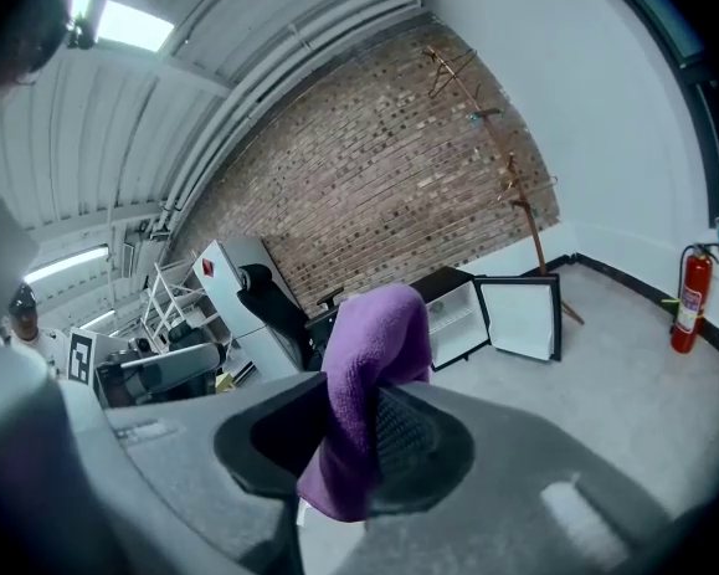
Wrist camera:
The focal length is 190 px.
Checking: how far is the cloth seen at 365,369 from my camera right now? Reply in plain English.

Estimated at 0.09 metres.

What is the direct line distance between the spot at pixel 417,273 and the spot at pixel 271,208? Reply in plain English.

Approximately 1.50 metres.

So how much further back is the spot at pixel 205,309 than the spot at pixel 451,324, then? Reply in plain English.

That's about 1.39 metres.

